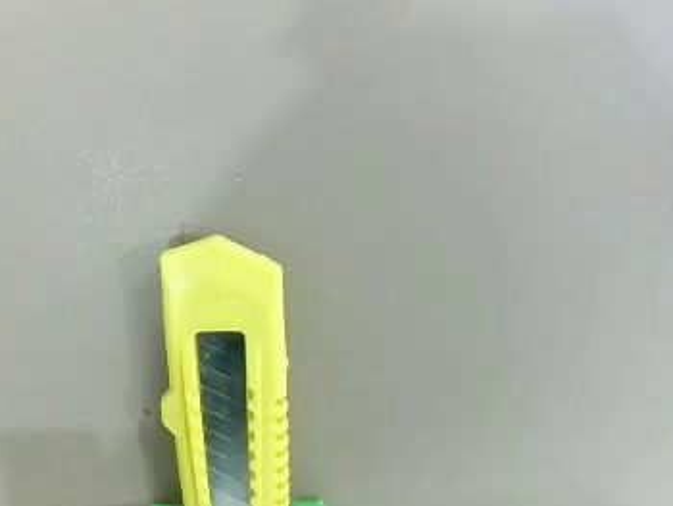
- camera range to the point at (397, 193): 13.2 centimeters
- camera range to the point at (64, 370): 13.1 centimeters
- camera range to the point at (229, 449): 13.3 centimeters
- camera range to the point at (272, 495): 13.8 centimeters
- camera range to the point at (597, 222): 14.0 centimeters
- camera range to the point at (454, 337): 14.2 centimeters
